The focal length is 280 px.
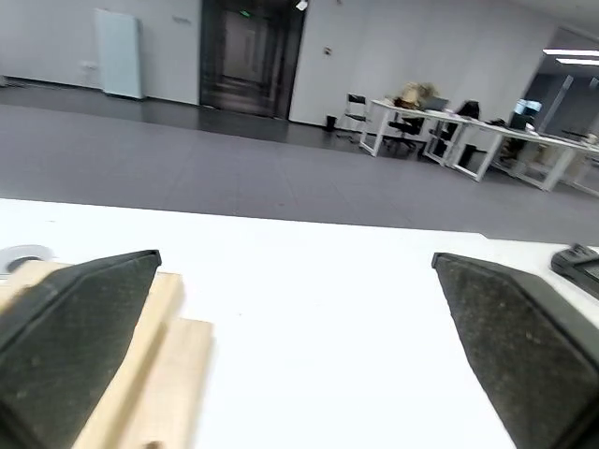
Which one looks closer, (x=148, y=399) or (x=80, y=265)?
(x=80, y=265)

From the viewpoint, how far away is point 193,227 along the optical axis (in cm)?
40.8

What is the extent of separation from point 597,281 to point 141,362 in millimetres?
643

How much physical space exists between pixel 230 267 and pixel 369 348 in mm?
183

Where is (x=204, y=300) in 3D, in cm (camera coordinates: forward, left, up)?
(29.6, 9.7, -6.2)

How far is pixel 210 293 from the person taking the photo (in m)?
0.306

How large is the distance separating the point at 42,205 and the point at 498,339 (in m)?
0.511

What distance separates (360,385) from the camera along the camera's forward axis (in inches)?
9.54

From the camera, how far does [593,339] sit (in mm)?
50

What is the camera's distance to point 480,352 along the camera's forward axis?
0.238 ft

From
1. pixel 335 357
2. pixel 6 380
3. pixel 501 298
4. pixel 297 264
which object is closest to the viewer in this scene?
pixel 6 380

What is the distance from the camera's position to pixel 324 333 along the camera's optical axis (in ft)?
0.935

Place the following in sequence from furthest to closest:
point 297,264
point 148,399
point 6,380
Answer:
point 297,264 > point 148,399 > point 6,380

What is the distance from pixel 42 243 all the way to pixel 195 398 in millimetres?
272

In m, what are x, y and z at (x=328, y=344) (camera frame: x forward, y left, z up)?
(0.274, -0.030, -0.100)

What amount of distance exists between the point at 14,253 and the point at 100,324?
1.146 ft

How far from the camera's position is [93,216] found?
38.6cm

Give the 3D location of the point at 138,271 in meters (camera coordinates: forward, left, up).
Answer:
(0.085, 0.047, -0.009)

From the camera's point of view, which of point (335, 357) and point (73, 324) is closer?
point (73, 324)

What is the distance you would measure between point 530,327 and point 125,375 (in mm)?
231

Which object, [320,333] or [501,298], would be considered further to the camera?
[320,333]

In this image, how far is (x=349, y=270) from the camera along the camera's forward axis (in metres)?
0.386

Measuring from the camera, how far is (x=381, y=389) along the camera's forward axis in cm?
24.2
